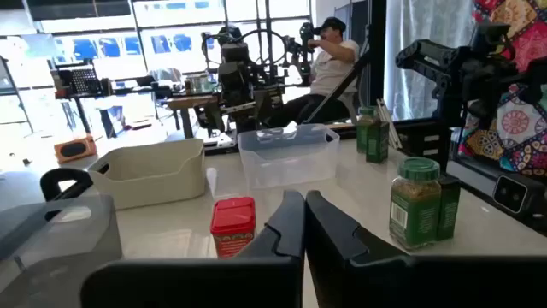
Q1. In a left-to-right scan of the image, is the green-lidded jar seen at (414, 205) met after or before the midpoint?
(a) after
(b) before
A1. (a)

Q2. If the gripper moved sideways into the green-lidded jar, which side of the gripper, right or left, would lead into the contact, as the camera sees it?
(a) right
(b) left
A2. (a)

